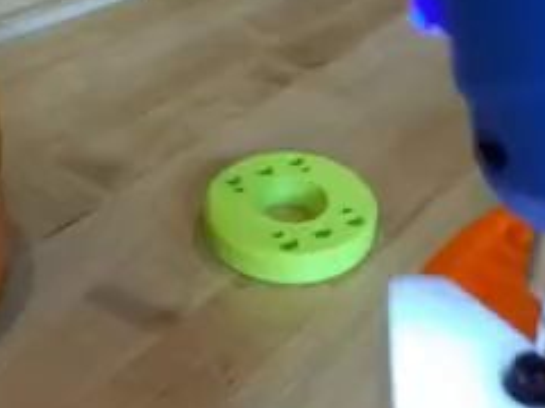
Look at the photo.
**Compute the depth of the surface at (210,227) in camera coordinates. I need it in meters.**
The depth is 0.412 m.

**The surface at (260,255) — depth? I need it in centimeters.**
39.3 cm.

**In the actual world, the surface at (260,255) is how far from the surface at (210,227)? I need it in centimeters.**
approx 3.3 cm

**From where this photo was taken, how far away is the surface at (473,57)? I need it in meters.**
The depth is 0.126 m.

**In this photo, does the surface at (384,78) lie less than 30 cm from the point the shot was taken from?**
no

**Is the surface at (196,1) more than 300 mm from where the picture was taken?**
yes

